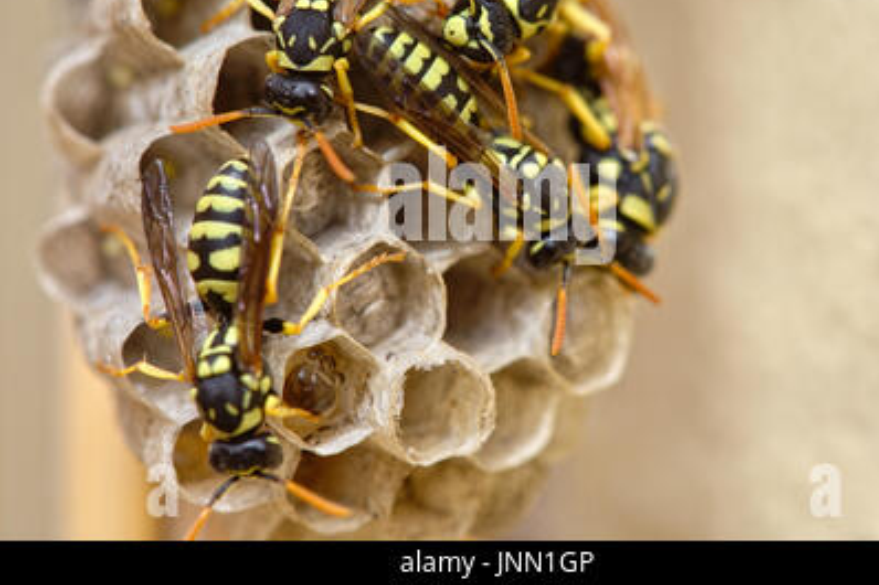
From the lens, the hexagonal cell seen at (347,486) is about 8.5 cm away.
